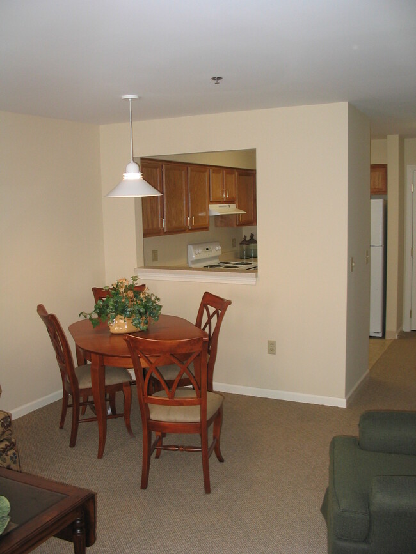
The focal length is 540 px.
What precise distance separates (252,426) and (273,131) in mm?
2335

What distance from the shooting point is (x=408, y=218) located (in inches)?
270

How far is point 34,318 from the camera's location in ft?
14.7

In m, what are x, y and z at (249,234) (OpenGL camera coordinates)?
(0.61, 0.63, -8.07)

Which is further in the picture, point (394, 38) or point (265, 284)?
point (265, 284)

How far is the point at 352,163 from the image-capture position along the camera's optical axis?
4.33 m

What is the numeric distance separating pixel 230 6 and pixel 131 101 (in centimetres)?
194

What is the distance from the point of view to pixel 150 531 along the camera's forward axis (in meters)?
2.82

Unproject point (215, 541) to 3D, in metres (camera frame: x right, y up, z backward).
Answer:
(0.04, -1.33, -2.73)

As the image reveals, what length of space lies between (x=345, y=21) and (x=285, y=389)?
3.16 meters

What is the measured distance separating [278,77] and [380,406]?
2.76 meters

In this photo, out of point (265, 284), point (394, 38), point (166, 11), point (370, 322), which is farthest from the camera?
point (370, 322)

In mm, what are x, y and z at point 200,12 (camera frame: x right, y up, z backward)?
(-28, 1018, -2090)

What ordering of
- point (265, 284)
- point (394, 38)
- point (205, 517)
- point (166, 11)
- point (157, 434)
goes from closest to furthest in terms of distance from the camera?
point (166, 11), point (394, 38), point (205, 517), point (157, 434), point (265, 284)

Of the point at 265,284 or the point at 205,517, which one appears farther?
the point at 265,284

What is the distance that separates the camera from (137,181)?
3.60m

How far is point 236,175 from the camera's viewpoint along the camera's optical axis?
682 cm

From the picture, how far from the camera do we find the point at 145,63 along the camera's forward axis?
281 cm

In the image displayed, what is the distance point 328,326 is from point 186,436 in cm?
144

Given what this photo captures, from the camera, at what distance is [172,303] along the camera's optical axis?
199 inches

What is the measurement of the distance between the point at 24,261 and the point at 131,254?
1.11 meters

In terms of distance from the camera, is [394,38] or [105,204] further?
[105,204]

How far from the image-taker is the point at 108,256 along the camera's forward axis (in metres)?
5.29
